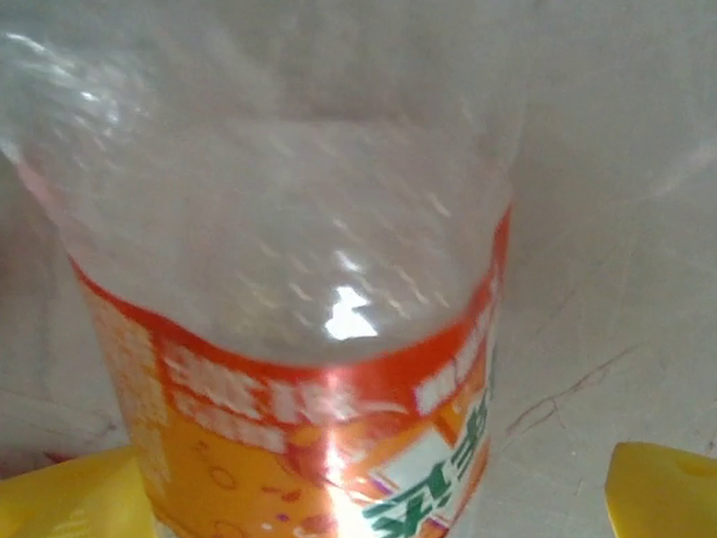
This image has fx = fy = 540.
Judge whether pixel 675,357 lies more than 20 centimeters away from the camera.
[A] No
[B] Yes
[A]

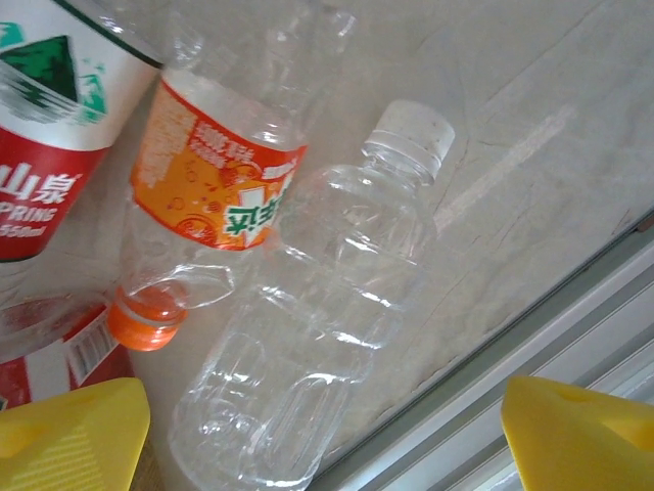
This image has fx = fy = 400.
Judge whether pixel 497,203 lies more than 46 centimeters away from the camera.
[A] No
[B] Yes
[A]

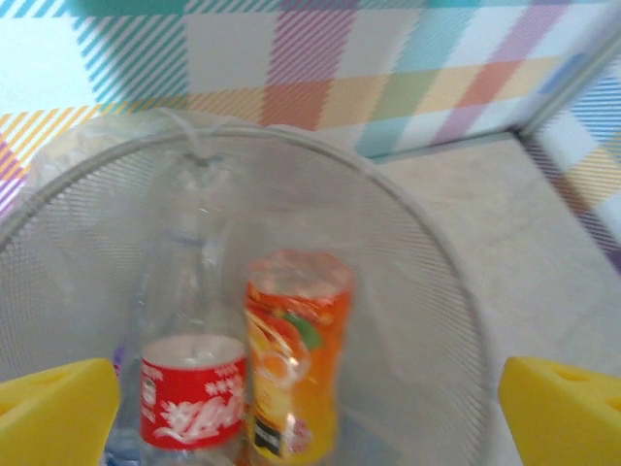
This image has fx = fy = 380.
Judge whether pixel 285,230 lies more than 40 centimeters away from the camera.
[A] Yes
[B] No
[B]

